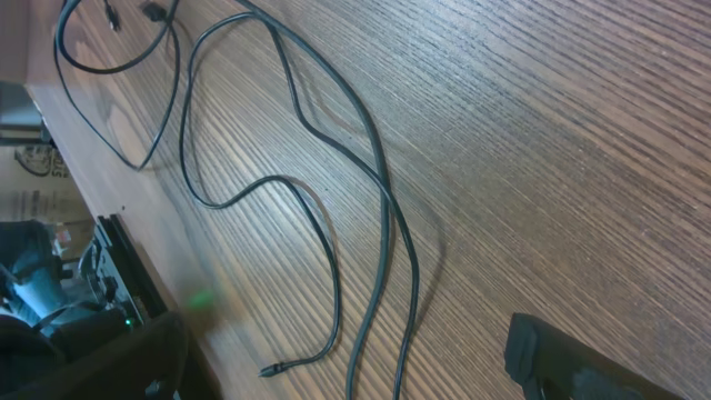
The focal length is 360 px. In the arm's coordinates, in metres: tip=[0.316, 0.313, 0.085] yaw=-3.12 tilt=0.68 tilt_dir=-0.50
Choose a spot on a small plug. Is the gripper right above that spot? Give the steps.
Small plug: pixel (272, 370)
Going straight down, the gripper lands at: (468, 254)
Gap right in the picture: about -0.141 m
Gap up in the picture: about -0.111 m
Picture right, in the arm's axes = (cos(yaw), sin(yaw)) = (cos(-3.12), sin(-3.12)) = (-1.000, -0.022)
Picture up, in the arm's axes = (-sin(yaw), cos(yaw)) = (0.022, -1.000)
Move = gap right * picture right + gap up * picture up = -0.141 * (-1.000, -0.022) + (-0.111) * (0.022, -1.000) = (0.139, 0.114) m
Goal = tip + move = (0.316, 0.313) + (0.139, 0.114) = (0.455, 0.427) m
Length of the move = sqrt(0.139^2 + 0.114^2) = 0.180 m
Lined up (within 0.02 m)? 0.180 >= 0.02, so no
